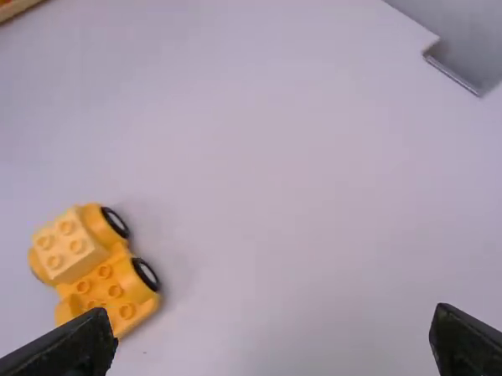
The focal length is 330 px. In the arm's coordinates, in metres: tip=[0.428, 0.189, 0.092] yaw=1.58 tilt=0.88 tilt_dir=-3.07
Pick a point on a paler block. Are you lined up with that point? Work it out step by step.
Paler block: pixel (69, 244)
Spot straight below the gripper: (287, 339)
Gap right in the picture ≈ -0.134 m
Gap up in the picture ≈ 0.053 m
Picture right, in the arm's axes = (cos(yaw), sin(yaw)) = (cos(1.58), sin(1.58)) = (-0.009, 1.000)
Picture up, in the arm's axes = (-sin(yaw), cos(yaw)) = (-1.000, -0.009)
Move = gap right × picture right + gap up × picture up = -0.134 × (-0.009, 1.000) + 0.053 × (-1.000, -0.009) = (-0.052, -0.134) m
Goal = tip + move = (0.428, 0.189) + (-0.052, -0.134) = (0.376, 0.055) m
Distance to move = √((-0.052)² + (-0.134)²) = 0.144 m
Lined up (within 0.02 m)? 0.144 ≥ 0.02, so no
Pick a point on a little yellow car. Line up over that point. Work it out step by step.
Little yellow car: pixel (118, 293)
Spot straight below the gripper: (287, 339)
Gap right in the picture ≈ -0.106 m
Gap up in the picture ≈ 0.026 m
Picture right, in the arm's axes = (cos(yaw), sin(yaw)) = (cos(1.58), sin(1.58)) = (-0.009, 1.000)
Picture up, in the arm's axes = (-sin(yaw), cos(yaw)) = (-1.000, -0.009)
Move = gap right × picture right + gap up × picture up = -0.106 × (-0.009, 1.000) + 0.026 × (-1.000, -0.009) = (-0.025, -0.106) m
Goal = tip + move = (0.428, 0.189) + (-0.025, -0.106) = (0.403, 0.083) m
Distance to move = √((-0.025)² + (-0.106)²) = 0.109 m
Lined up already (within 0.02 m)? 0.109 ≥ 0.02, so no
